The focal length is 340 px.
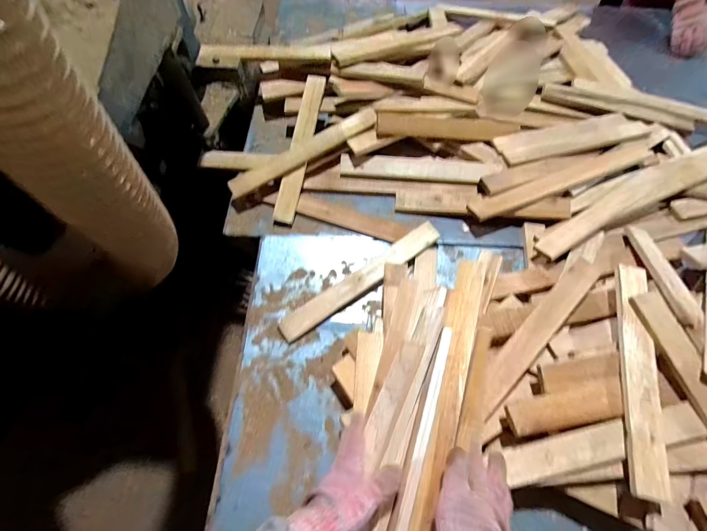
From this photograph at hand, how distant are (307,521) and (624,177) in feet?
3.400

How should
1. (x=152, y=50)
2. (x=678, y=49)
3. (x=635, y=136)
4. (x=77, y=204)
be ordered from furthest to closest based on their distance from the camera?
(x=678, y=49) > (x=635, y=136) > (x=152, y=50) > (x=77, y=204)

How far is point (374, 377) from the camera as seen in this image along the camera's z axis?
0.592 meters

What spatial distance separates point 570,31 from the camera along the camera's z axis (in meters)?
1.135

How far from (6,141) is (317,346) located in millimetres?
554

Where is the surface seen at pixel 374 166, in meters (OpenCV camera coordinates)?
(0.051, -0.246, 0.844)

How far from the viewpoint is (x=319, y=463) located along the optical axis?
0.626 m

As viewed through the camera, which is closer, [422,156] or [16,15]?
[16,15]

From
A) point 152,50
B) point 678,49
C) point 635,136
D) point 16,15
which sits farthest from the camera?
point 678,49

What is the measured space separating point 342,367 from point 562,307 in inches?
16.99

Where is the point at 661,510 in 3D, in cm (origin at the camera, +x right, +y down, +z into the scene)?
(46.7, 37.2, 51.6)

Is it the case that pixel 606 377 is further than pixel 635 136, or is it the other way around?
pixel 635 136

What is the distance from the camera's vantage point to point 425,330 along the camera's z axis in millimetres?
563

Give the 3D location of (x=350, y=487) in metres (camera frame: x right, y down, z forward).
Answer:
(-0.003, 0.268, 0.412)

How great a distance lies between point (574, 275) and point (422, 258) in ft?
0.975

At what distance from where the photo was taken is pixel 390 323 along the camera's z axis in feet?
2.090

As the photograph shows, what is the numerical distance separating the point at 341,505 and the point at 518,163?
841 mm

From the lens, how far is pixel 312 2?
46.05 inches

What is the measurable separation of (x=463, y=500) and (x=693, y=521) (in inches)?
15.68

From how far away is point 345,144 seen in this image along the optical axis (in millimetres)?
852

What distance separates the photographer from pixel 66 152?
346mm

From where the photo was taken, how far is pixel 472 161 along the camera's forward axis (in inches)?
34.74
